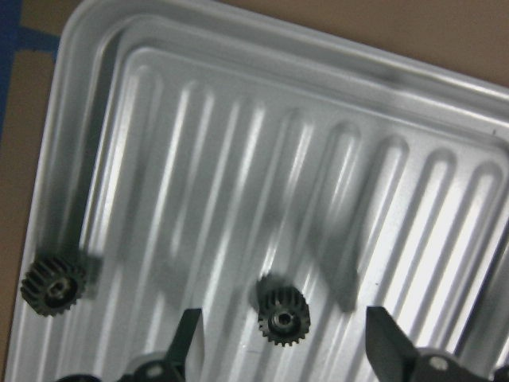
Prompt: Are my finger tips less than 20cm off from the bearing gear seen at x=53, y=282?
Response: Yes

